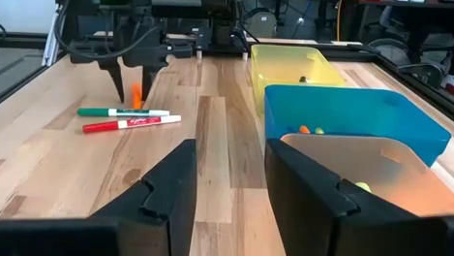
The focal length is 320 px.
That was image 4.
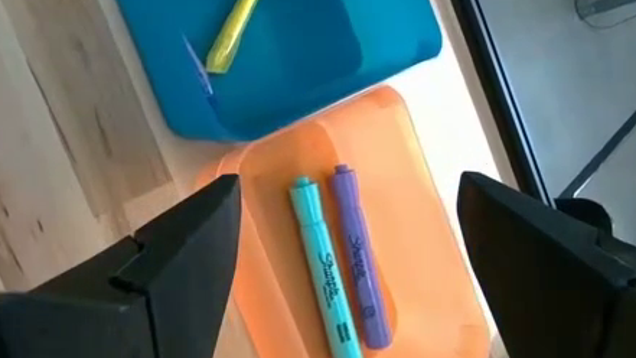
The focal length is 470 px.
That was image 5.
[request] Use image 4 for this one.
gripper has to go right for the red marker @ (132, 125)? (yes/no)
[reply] no
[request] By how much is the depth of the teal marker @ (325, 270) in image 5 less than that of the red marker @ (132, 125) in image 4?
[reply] 15.9 cm
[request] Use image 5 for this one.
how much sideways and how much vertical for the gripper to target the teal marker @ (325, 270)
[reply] left by 0.3 cm, down by 13.7 cm
